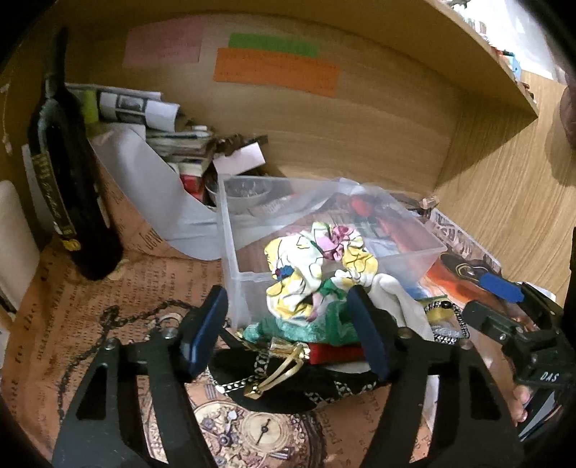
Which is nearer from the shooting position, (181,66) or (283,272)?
(283,272)

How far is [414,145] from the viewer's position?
39.9 centimetres

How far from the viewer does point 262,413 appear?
12.2cm

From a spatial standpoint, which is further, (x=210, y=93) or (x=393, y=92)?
(x=393, y=92)

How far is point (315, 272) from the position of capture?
12.9 cm

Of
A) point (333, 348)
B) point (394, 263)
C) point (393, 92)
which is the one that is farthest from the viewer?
point (393, 92)

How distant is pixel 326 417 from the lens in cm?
12.3

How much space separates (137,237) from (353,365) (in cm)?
24.0

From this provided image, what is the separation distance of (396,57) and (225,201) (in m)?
0.407

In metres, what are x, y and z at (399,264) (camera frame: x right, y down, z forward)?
(0.111, 0.032, 0.200)

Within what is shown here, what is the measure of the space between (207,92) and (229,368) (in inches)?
14.69

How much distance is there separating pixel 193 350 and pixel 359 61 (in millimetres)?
439

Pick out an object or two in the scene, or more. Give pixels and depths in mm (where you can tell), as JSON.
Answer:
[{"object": "clear plastic box", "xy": [234, 230]}, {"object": "floral scrunchie", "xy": [317, 266], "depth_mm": 133}]

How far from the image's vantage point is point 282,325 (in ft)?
0.418

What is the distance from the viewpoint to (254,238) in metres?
0.289

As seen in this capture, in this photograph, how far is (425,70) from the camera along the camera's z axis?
11.50 inches

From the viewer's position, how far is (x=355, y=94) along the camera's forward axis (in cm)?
32.9

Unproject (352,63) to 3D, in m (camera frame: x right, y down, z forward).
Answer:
(0.112, -0.295, 0.290)
